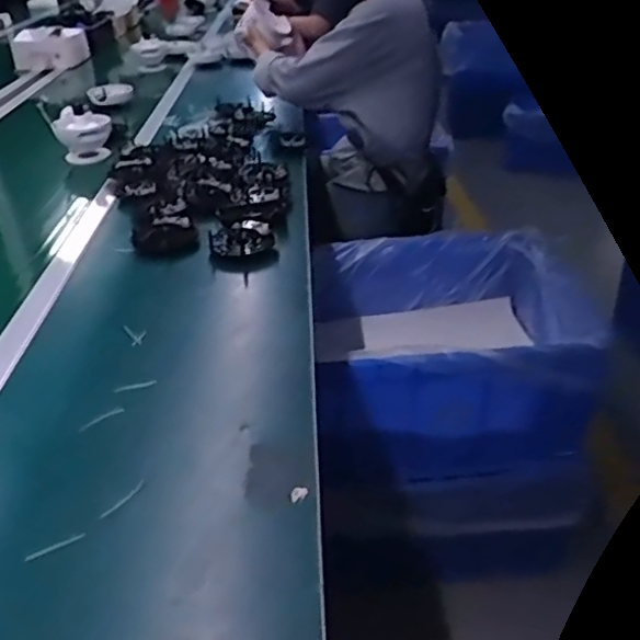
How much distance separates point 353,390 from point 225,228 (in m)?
0.341

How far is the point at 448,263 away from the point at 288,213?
461 millimetres

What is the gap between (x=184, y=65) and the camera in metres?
2.242

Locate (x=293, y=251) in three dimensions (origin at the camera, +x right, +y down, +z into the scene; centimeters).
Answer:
(-4.2, -10.7, 102.4)

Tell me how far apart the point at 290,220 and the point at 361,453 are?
1.391 ft

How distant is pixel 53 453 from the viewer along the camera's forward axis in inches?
25.42

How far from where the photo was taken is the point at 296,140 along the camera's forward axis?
141.6cm

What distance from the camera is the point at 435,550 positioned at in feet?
4.073

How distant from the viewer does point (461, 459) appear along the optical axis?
1.198 m

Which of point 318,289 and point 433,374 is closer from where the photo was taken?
point 433,374

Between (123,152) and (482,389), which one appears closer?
(482,389)

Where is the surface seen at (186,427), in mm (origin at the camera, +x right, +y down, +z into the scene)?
(-133, 108, 657)

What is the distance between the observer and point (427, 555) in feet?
4.075

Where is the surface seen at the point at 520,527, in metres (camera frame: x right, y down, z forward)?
(0.380, 0.394, 1.249)

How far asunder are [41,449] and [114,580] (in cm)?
19.5

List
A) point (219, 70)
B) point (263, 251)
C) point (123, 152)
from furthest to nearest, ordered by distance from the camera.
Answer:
1. point (219, 70)
2. point (123, 152)
3. point (263, 251)

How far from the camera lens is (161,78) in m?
2.191

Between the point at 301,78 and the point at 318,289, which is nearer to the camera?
the point at 318,289

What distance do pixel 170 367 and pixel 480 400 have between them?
1.965 feet

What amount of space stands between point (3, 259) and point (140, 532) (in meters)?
1.510

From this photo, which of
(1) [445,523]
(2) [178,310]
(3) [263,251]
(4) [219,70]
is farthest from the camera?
(4) [219,70]

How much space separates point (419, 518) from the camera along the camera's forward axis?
1225 millimetres

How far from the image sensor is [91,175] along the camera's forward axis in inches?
53.55
